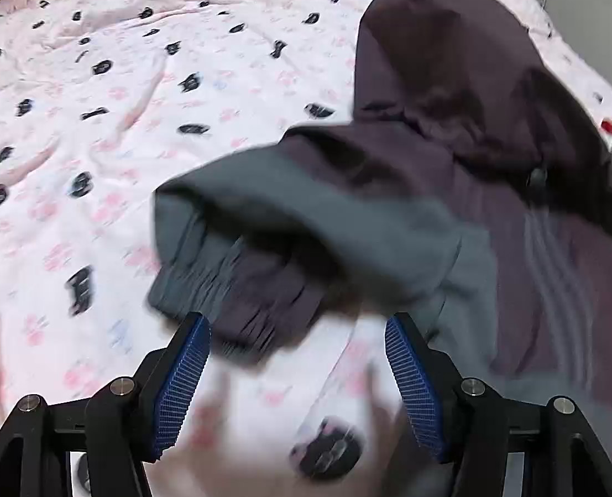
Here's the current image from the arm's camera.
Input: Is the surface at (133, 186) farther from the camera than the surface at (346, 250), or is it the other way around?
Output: the surface at (133, 186)
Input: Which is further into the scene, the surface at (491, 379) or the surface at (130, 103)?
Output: the surface at (130, 103)
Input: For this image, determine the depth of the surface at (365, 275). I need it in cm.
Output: approximately 14.9 centimeters
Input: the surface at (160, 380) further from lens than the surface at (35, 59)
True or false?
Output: false
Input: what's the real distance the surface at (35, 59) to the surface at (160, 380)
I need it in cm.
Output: approximately 74.9 centimeters
